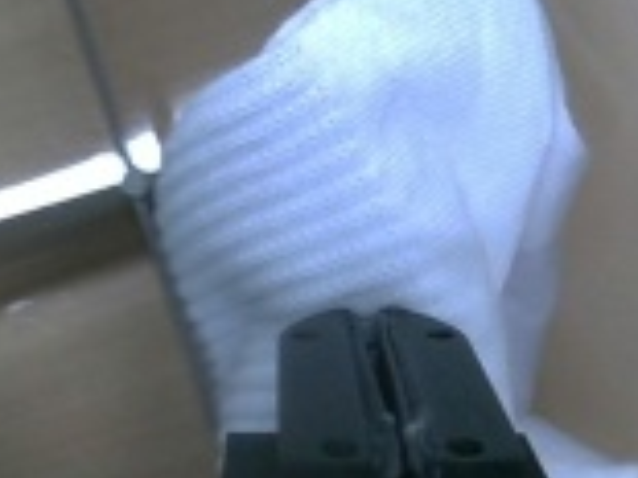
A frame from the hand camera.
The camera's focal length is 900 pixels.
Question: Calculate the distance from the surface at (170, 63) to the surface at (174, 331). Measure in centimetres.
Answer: About 5.1 centimetres

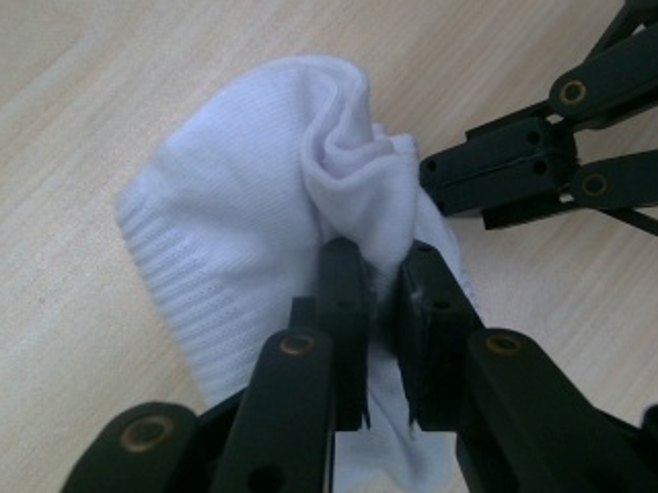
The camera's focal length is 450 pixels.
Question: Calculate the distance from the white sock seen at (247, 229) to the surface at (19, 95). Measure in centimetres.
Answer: About 7.7 centimetres

